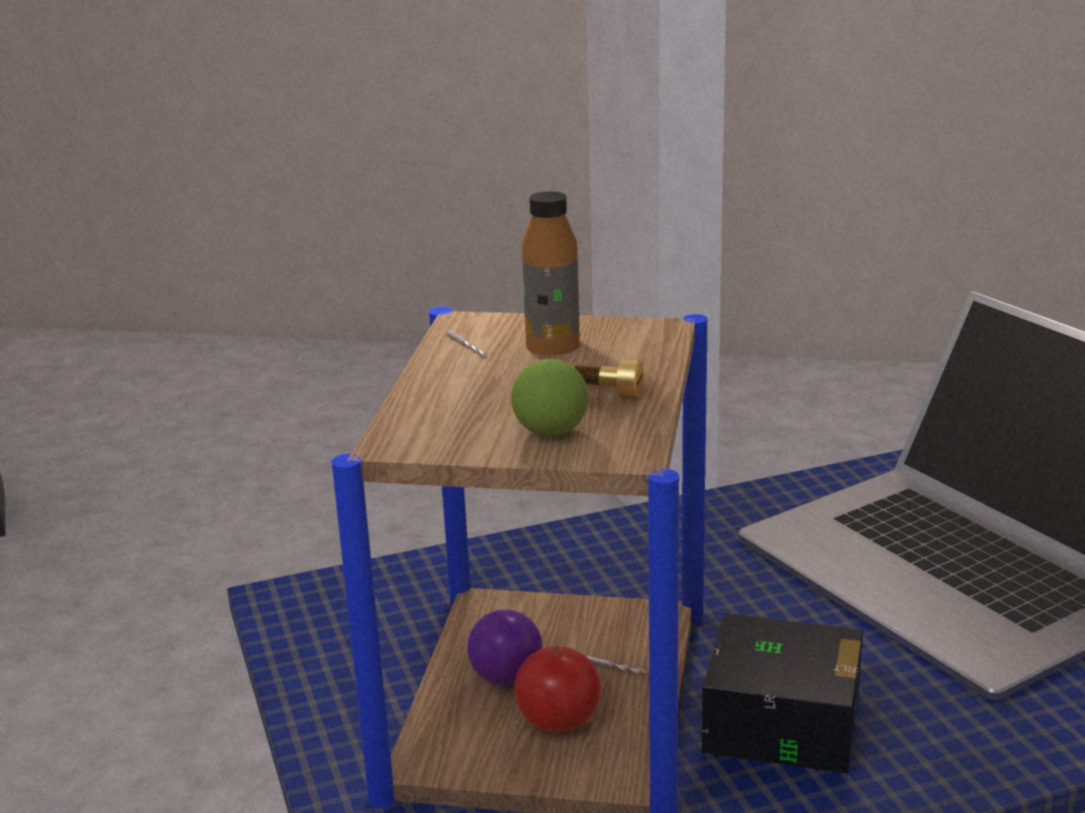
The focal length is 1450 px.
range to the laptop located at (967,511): 154 cm
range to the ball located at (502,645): 124 cm
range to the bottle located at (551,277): 118 cm
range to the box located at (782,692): 118 cm
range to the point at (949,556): 146 cm
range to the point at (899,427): 351 cm
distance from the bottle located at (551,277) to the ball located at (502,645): 32 cm
